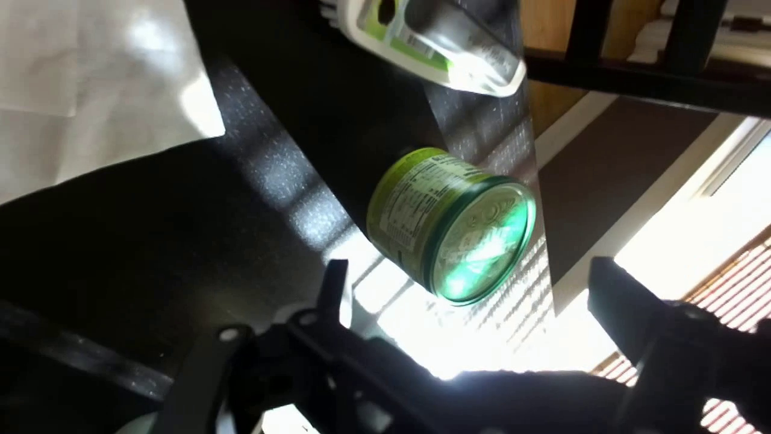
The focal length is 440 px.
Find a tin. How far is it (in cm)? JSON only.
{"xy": [415, 207], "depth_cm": 25.8}
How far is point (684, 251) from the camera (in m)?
1.28
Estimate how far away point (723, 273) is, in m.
1.14
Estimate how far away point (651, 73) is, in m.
0.56
